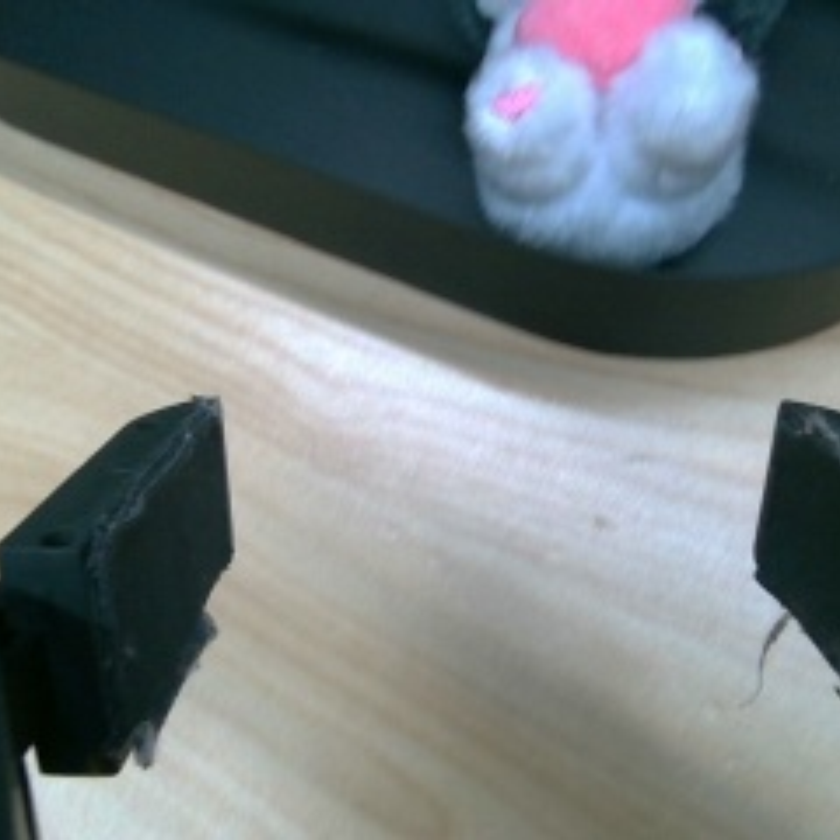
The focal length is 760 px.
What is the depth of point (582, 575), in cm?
14.4
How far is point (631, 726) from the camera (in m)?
0.132
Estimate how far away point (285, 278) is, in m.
0.178
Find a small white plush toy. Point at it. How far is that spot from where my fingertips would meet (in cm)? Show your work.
Where the fingertips would meet: at (492, 478), depth ≈ 11.2 cm
Small white plush toy: at (610, 96), depth ≈ 13.5 cm
Ahead = object depth - fingertip depth = 13.5 - 11.2 = 2.3 cm
Right of the fingertips ≈ 2.3 cm
Down from the fingertips ≈ -6.6 cm
Distance = √(ahead² + right² + down²) = √(2.3² + 2.3² + (-6.6)²) = 7.4 cm
